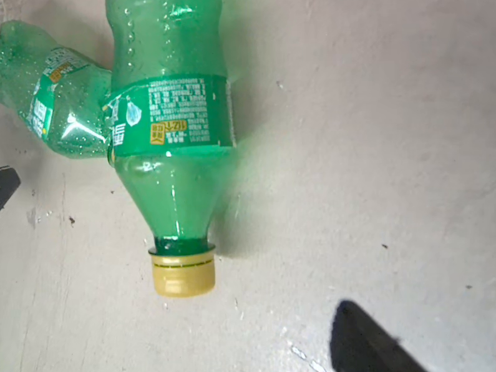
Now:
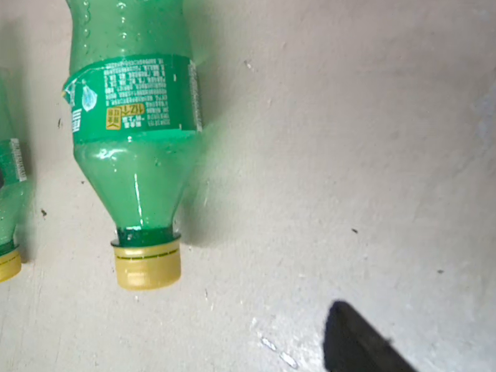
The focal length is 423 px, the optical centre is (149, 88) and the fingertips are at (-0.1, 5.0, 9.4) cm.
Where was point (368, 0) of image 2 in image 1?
[399, 29]
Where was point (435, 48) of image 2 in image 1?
[464, 76]
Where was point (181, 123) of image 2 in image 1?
[219, 139]
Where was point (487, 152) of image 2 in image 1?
out of view
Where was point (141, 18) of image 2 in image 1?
[181, 38]
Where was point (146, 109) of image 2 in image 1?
[188, 125]
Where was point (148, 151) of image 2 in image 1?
[188, 165]
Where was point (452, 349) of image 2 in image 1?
[480, 361]
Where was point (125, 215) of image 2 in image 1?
[163, 225]
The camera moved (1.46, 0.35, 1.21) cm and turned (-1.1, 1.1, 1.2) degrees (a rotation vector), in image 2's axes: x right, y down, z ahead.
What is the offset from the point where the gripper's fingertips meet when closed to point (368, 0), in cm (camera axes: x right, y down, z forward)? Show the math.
Match in image 1: (399, 29)
Lens distortion: small
Without the rotation = (399, 29) rotated by (1.1, -1.1, -1.2) degrees = (388, 16)
Parallax in x = 388 - 368 = 20 px
Pixels from centre = 388 - 149 = 239 px
Depth = (focal length * move right - pixels from centre * move ahead) / parallax = (423 * 1.46 - 239 * 1.21) / 20 = (617.58 - 289.19) / 20 = 328.39 / 20 = 16.4 cm
Right of the camera: about 8.5 cm
Down from the camera: about -3.2 cm
From the fingertips = (right, down, depth) - fingertips = (8.5, -3.2, 16.4) - (-0.1, 5.0, 9.4) = (8.6, -8.2, 7.0) cm
Between the fingers? no
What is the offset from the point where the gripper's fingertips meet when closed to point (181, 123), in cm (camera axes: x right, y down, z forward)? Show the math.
Match in image 1: (219, 139)
Lens distortion: small
Without the rotation = (219, 139) rotated by (1.1, -1.1, -1.2) degrees = (212, 129)
Parallax in x = 212 - 181 = 31 px
Pixels from centre = 212 - 149 = 63 px
Depth = (focal length * move right - pixels from centre * move ahead) / parallax = (423 * 1.46 - 63 * 1.21) / 31 = (617.58 - 76.23) / 31 = 541.35 / 31 = 17.5 cm
Right of the camera = (x - centre x) * depth / focal length = (181 - 149) * 17.5 / 423 = 1.3 cm
Down from the camera = (y - centre y) * depth / focal length = (123 - 88) * 17.5 / 423 = 1.4 cm
From the fingertips = (right, down, depth) - fingertips = (1.3, 1.4, 17.5) - (-0.1, 5.0, 9.4) = (1.4, -3.6, 8.1) cm
Between the fingers? no
